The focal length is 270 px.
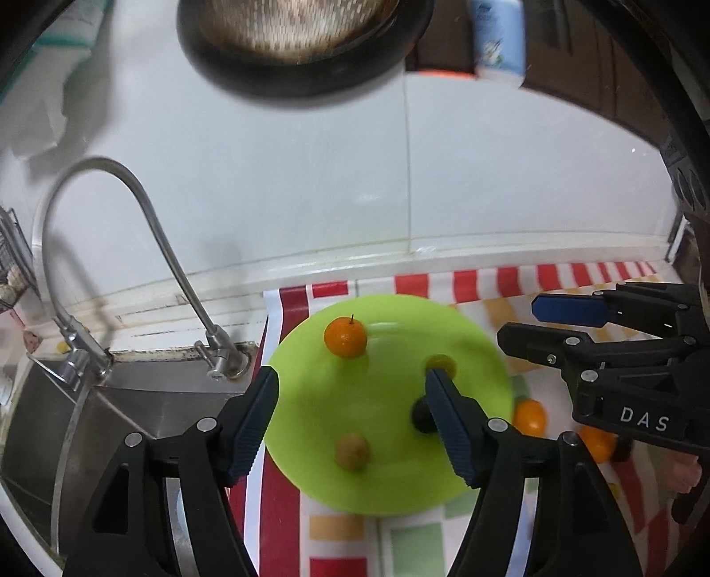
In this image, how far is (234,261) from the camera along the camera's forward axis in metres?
0.306

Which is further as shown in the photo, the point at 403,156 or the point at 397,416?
the point at 403,156

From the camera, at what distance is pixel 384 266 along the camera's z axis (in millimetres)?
309

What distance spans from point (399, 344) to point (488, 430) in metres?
0.194

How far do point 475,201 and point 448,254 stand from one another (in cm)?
7.2

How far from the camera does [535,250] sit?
303mm

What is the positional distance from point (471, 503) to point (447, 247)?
273mm

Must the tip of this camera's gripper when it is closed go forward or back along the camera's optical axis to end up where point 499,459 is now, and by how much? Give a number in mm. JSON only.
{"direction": "back", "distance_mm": 73}

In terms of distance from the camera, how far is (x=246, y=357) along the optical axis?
0.962ft

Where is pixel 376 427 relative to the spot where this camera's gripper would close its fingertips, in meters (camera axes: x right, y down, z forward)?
(0.020, 0.068, 0.075)

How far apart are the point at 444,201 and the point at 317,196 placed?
0.449 feet

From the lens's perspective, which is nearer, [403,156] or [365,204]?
[403,156]

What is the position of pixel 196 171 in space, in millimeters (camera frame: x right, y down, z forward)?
(-161, -135, 225)

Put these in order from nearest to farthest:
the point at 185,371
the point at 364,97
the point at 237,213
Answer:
the point at 364,97, the point at 237,213, the point at 185,371

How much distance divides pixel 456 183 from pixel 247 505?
364 millimetres

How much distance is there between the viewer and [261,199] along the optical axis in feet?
0.847

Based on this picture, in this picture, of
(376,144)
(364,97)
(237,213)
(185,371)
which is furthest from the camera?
(185,371)

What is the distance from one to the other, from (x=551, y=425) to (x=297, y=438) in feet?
0.730

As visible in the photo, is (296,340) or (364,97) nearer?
(364,97)

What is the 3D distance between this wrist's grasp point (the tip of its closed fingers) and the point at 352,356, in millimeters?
116

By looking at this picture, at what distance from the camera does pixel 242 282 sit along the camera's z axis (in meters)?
0.313

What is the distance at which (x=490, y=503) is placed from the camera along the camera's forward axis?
4.4cm

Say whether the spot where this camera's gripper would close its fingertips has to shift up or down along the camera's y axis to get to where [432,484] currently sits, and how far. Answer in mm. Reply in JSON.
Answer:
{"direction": "down", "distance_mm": 95}

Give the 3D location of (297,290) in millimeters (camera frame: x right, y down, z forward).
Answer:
(-64, -13, 313)

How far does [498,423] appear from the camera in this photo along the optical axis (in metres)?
0.073

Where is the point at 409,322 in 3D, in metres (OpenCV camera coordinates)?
(0.059, 0.021, 0.274)

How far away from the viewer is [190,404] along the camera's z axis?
0.256 meters
